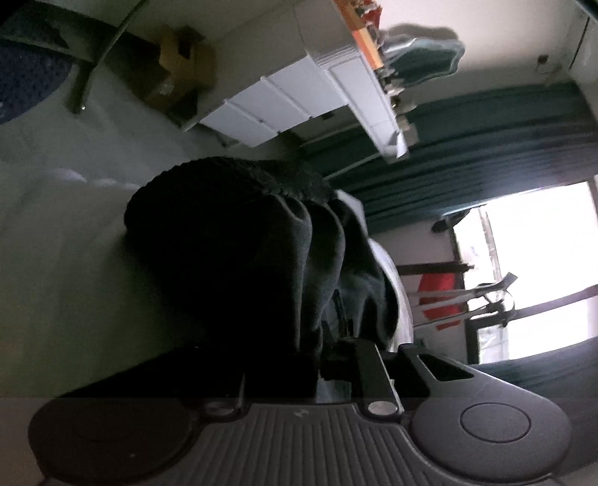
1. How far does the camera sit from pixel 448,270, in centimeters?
It's roughly 104.2 cm from the lens.
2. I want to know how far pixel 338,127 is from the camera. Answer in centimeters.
Estimated at 186.1 cm.
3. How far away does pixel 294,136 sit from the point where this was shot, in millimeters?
Estimated at 1906 mm.
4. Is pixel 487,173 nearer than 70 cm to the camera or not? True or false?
False
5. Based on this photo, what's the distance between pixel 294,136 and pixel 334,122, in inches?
Somewhere around 12.3 in.
